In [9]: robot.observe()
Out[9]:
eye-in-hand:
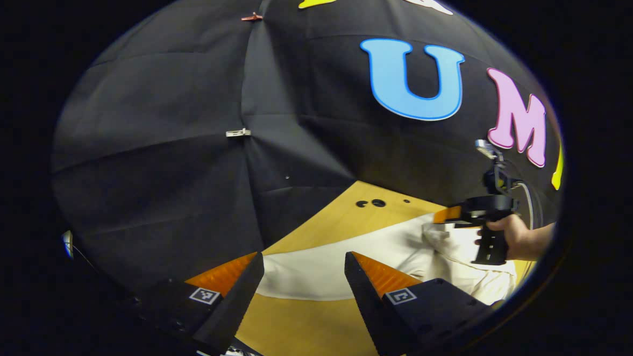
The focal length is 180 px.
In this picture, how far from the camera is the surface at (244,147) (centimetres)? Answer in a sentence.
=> In this image, the depth of the surface at (244,147) is roughly 60.4 cm.
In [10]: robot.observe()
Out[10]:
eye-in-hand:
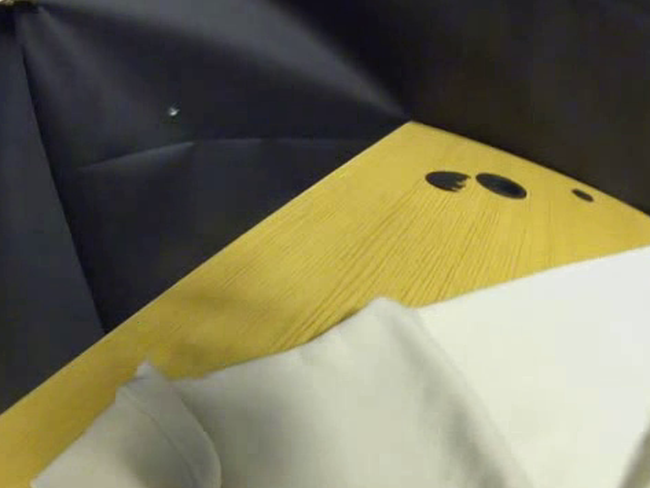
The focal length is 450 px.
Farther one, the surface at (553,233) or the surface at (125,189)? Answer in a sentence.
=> For the surface at (553,233) versus the surface at (125,189), the deeper object is the surface at (125,189).
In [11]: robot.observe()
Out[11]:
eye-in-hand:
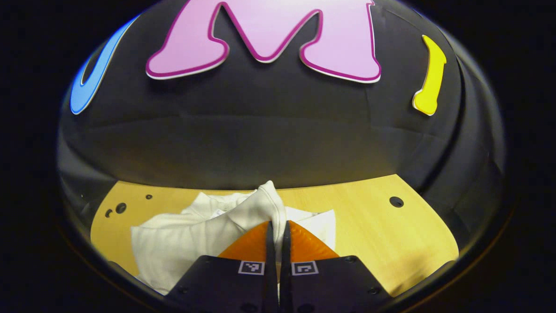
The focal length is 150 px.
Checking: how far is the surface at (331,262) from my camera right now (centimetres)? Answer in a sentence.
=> The distance from the camera to the surface at (331,262) is 6.0 cm.
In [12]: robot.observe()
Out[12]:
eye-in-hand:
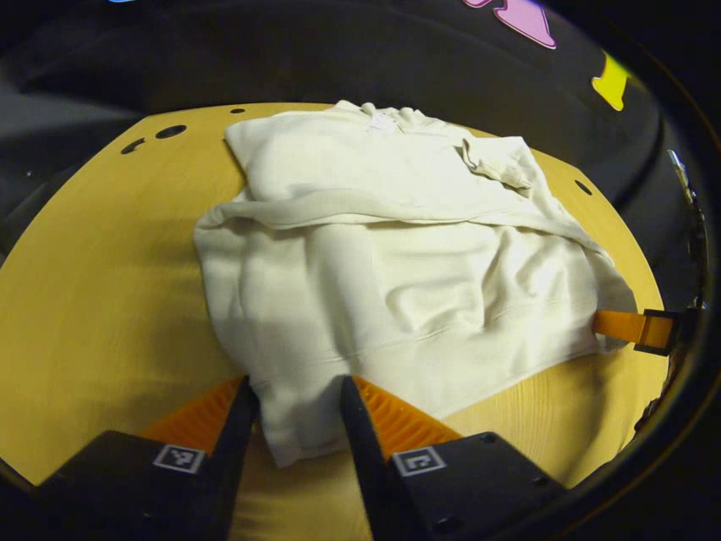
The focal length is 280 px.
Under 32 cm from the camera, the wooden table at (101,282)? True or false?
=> true
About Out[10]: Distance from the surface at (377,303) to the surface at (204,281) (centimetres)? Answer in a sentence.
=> The real-world distance between the surface at (204,281) and the surface at (377,303) is approximately 10.8 cm.
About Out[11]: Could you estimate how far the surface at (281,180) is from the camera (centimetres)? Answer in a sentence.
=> The distance from the camera to the surface at (281,180) is 34.1 cm.
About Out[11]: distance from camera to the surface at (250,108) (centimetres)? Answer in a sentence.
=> The camera is separated from the surface at (250,108) by 19.6 cm.
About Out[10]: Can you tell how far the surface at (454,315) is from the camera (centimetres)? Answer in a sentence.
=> The distance between the lens and the surface at (454,315) is 24.3 cm.
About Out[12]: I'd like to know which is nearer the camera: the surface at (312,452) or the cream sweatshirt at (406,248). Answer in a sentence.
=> Of the surface at (312,452) and the cream sweatshirt at (406,248), nearest the camera position is the surface at (312,452).
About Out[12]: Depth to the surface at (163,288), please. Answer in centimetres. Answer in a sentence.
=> Seen from the camera, the surface at (163,288) lies at a depth of 15.3 cm.
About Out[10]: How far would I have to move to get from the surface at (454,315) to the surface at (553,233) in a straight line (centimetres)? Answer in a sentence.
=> The distance separating the surface at (454,315) and the surface at (553,233) is roughly 20.0 cm.
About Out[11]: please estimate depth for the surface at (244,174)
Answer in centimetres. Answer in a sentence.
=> Along the camera's viewing axis, the surface at (244,174) is 30.5 cm out.
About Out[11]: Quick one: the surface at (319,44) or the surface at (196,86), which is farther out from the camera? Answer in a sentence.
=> Of the surface at (196,86) and the surface at (319,44), the one farther from the camera is the surface at (196,86).
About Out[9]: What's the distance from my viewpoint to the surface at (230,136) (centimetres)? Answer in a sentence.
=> Seen from the camera, the surface at (230,136) lies at a depth of 54.9 cm.
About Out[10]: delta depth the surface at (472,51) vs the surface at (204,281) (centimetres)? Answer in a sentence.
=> The camera's distance to the surface at (472,51) is greater than its distance to the surface at (204,281) by 16.7 cm.
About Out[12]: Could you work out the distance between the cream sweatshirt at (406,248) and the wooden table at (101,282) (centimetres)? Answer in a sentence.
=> The distance separating the cream sweatshirt at (406,248) and the wooden table at (101,282) is roughly 24.7 cm.
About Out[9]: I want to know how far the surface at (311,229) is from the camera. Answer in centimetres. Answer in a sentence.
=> Measured from the camera, the surface at (311,229) is 44.4 cm away.
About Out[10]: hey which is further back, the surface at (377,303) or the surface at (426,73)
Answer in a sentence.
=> Ranking the surface at (377,303) and the surface at (426,73) by depth, the farther comes out as the surface at (426,73).
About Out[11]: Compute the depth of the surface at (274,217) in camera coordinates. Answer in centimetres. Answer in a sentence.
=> The surface at (274,217) sits 13.0 cm from the camera.
